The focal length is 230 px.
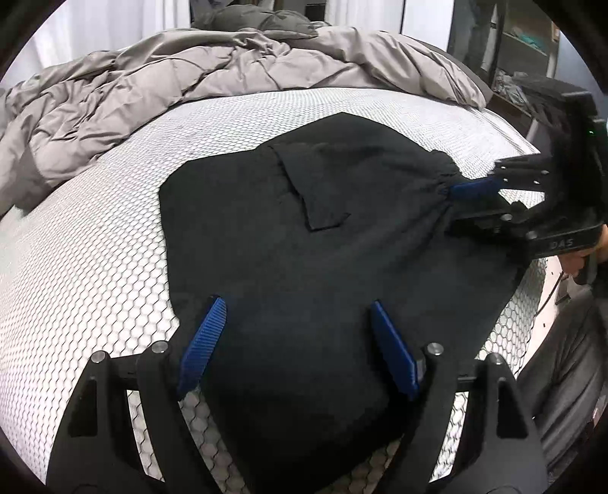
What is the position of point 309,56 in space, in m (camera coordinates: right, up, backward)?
(0.025, 0.485, -0.475)

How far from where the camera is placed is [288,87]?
0.486 meters

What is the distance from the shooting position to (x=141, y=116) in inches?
14.98

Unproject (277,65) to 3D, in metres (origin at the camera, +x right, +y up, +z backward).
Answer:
(-0.058, 0.443, -0.468)

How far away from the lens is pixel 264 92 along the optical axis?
1.592 ft

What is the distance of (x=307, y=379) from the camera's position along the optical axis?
0.108 metres

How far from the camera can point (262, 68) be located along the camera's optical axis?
0.471 m

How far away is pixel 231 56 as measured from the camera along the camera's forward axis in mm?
459

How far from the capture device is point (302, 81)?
1.575 feet

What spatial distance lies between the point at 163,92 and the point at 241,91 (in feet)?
0.632

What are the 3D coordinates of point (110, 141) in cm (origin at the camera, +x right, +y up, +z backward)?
(-40.0, 21.4, -34.4)

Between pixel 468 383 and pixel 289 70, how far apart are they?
2.089 feet

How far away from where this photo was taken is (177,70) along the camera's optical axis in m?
0.409

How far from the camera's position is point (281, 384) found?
10.6 cm
